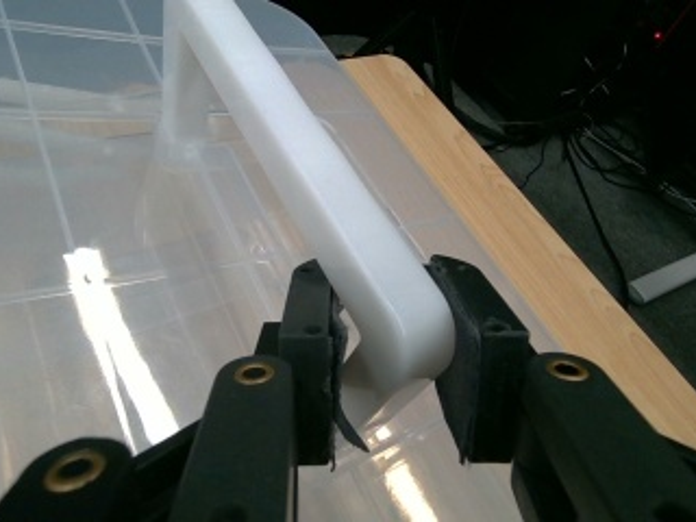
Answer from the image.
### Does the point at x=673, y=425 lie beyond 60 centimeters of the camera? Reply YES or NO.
NO.

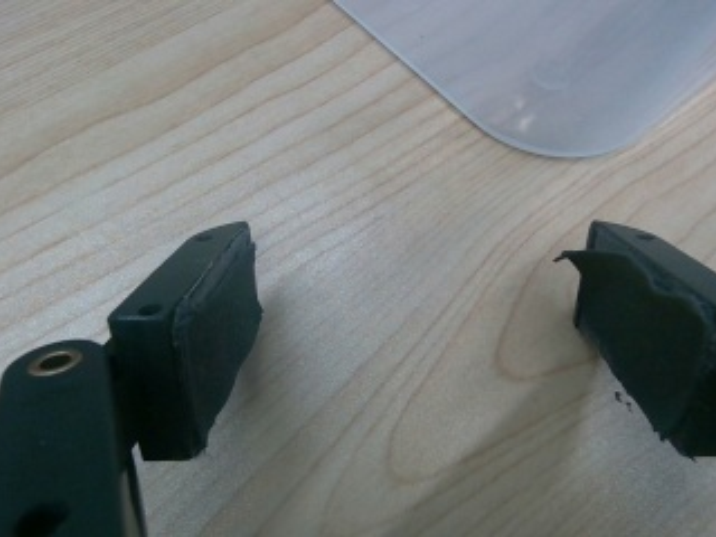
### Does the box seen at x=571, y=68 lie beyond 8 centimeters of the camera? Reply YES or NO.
YES.

